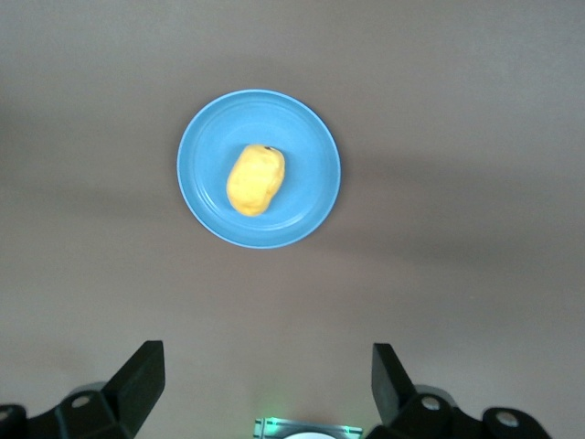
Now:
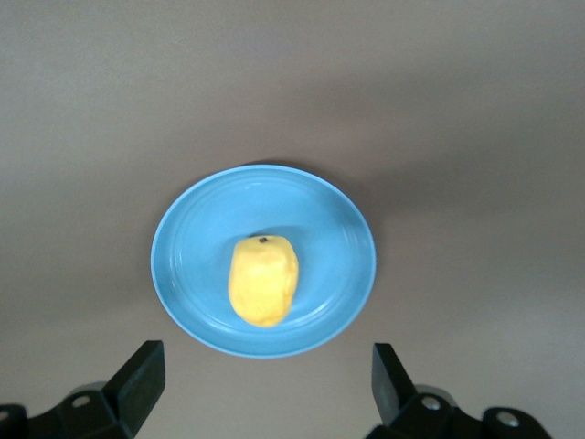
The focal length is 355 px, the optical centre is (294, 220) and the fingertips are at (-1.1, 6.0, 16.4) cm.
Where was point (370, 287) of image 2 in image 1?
[326, 215]
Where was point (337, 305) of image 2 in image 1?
[298, 223]
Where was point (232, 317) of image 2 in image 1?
[221, 204]
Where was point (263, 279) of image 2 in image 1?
[258, 172]
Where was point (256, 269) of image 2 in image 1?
[256, 163]
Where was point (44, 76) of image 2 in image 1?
out of view
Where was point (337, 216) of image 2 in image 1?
[322, 156]
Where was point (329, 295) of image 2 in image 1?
[294, 215]
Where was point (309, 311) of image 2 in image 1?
[277, 222]
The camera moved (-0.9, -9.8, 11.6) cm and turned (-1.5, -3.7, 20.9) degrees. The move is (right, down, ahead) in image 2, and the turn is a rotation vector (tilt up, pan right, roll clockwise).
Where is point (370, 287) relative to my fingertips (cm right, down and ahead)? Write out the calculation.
Match in image 1: (326, 215)
Lens distortion: small
With the camera's turn undone = (326, 215) rotated by (1.5, 3.7, -20.9) degrees = (343, 190)
Shift in y = 190 - 287 = -97 px
Pixels from centre = 190 - 220 = -30 px
Depth = (focal length * move down - pixels from centre * move ahead) / shift = (355 * (-9.8) - (-30) * 11.6) / (-97) = (-3479 - (-348)) / (-97) = -3131 / (-97) = 32.3 cm
Right of the camera = (x - centre x) * depth / focal length = (370 - 294) * 32.3 / 355 = 6.9 cm
Down from the camera = (y - centre y) * depth / focal length = (287 - 220) * 32.3 / 355 = 6.1 cm
Offset = (right, down, depth) - fingertips = (6.9, 6.1, 32.3) - (-1.1, 6.0, 16.4) = (8.0, 0.1, 15.9) cm
Would the fingertips close on that exact spot? no
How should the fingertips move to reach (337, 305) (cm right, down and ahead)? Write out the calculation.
Match in image 1: (298, 223)
Lens distortion: small
With the camera's turn undone = (298, 223) rotated by (1.5, 3.7, -20.9) degrees = (320, 208)
Shift in y = 208 - 305 = -97 px
Pixels from centre = 208 - 220 = -12 px
Depth = (focal length * move down - pixels from centre * move ahead) / shift = (355 * (-9.8) - (-12) * 11.6) / (-97) = (-3479 - (-139.2)) / (-97) = -3339.8 / (-97) = 34.4 cm
Right of the camera = (x - centre x) * depth / focal length = (337 - 294) * 34.4 / 355 = 4.2 cm
Down from the camera = (y - centre y) * depth / focal length = (305 - 220) * 34.4 / 355 = 8.2 cm
Offset = (right, down, depth) - fingertips = (4.2, 8.2, 34.4) - (-1.1, 6.0, 16.4) = (5.3, 2.2, 18.0) cm
Would the fingertips close on that exact spot? no
